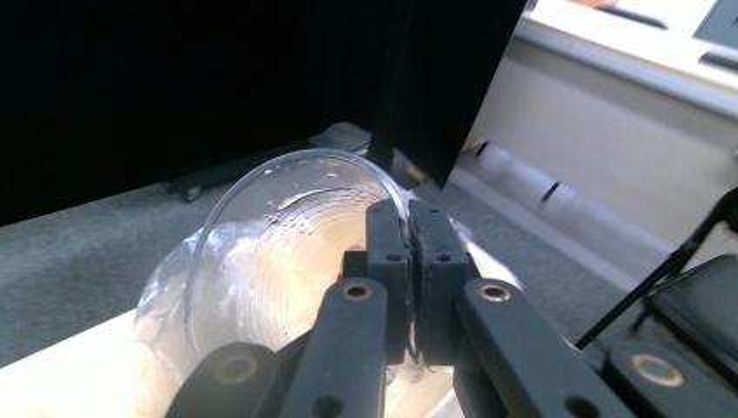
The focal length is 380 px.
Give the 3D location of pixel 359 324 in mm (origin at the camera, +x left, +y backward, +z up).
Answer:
(1, -63, -19)

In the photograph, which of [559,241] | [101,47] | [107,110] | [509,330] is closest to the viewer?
[509,330]

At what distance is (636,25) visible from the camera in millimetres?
1698

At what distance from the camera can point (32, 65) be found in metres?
0.960

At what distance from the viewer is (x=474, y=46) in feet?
3.907

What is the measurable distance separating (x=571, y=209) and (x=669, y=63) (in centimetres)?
83.6

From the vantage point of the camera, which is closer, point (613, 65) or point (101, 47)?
point (101, 47)

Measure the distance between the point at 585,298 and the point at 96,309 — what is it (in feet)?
5.434

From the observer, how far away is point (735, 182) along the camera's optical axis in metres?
1.180

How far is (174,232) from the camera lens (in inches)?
53.25

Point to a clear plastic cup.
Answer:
(268, 253)

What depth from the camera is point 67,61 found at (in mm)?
1000

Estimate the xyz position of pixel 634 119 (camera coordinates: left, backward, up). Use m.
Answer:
(-0.937, -1.315, 0.319)

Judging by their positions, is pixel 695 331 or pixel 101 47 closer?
pixel 695 331

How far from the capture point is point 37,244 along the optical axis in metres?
1.206

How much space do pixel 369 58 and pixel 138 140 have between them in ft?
3.146

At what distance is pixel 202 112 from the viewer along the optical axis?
1353 mm

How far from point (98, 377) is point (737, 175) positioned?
164.3cm
